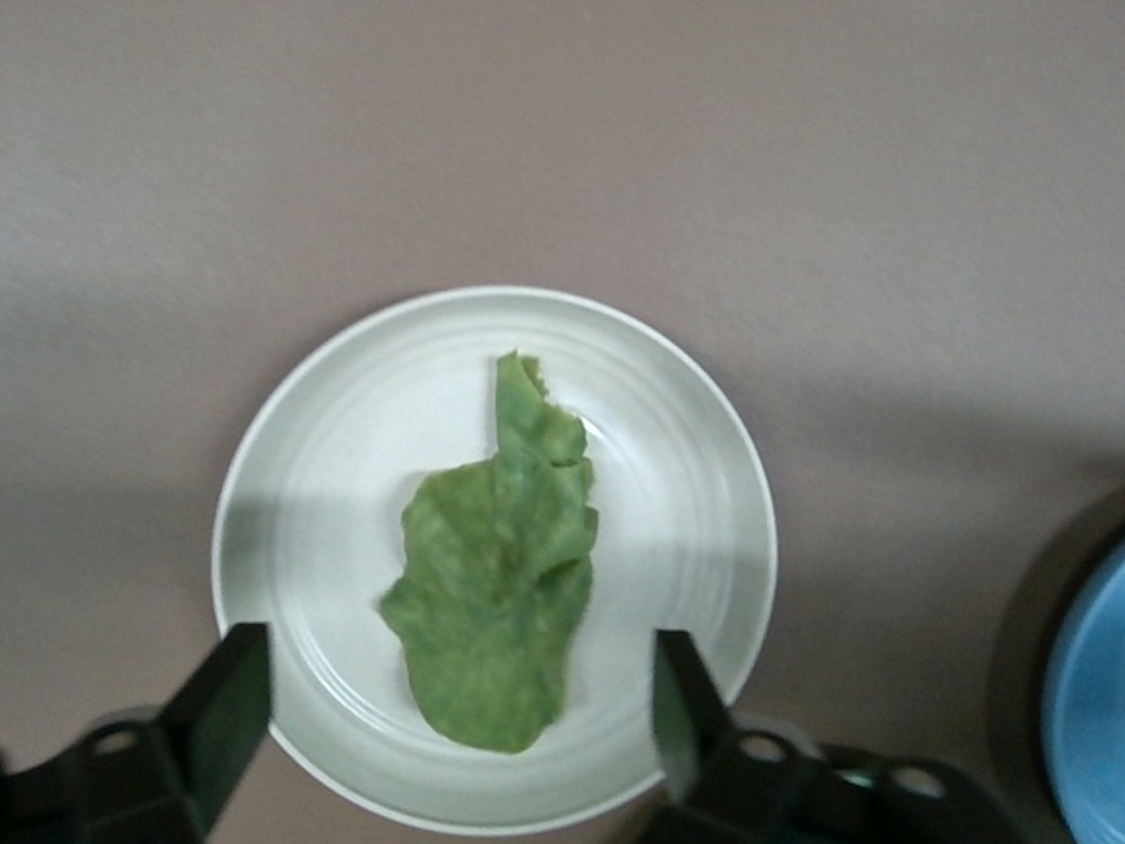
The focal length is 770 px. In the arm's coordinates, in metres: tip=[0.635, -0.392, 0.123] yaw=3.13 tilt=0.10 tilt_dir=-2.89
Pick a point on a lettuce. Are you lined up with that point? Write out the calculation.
Lettuce: pixel (494, 585)
Spot straight below the gripper: (453, 539)
Error right in the image ≈ 0.015 m
Error up in the image ≈ -0.017 m
Image right, in the arm's axes = (cos(yaw), sin(yaw)) = (cos(3.13), sin(3.13)) = (-1.000, 0.012)
Image up, in the arm's axes = (-sin(yaw), cos(yaw)) = (-0.012, -1.000)
Move = error right * image right + error up * image up = 0.015 * (-1.000, 0.012) + (-0.017) * (-0.012, -1.000) = (-0.015, 0.017) m
New position = tip + move = (0.635, -0.392) + (-0.015, 0.017) = (0.620, -0.375) m
Distance to move = sqrt((-0.015)^2 + 0.017^2) = 0.023 m
Lined up (within 0.02 m)? 0.023 >= 0.02, so no
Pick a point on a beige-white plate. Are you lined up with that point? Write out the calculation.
Beige-white plate: pixel (317, 477)
Spot straight below the gripper: (453, 539)
Error right in the image ≈ -0.047 m
Error up in the image ≈ 0.023 m
Image right, in the arm's axes = (cos(yaw), sin(yaw)) = (cos(3.13), sin(3.13)) = (-1.000, 0.012)
Image up, in the arm's axes = (-sin(yaw), cos(yaw)) = (-0.012, -1.000)
Move = error right * image right + error up * image up = -0.047 * (-1.000, 0.012) + 0.023 * (-0.012, -1.000) = (0.047, -0.024) m
New position = tip + move = (0.635, -0.392) + (0.047, -0.024) = (0.682, -0.416) m
Distance to move = sqrt(0.047^2 + (-0.024)^2) = 0.053 m
Lined up (within 0.02 m)? 0.053 >= 0.02, so no
